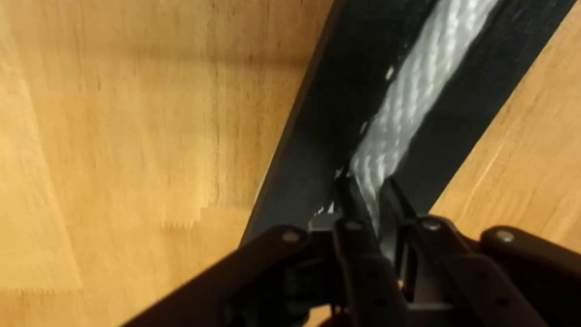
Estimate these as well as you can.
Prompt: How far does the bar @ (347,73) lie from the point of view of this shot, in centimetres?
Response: 14.7

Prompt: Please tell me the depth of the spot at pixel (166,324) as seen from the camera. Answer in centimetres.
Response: 8.8

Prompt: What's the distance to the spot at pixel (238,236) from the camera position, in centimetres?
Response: 26.6

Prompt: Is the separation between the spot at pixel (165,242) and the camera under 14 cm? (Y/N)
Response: N.

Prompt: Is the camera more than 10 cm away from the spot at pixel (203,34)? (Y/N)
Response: Y.

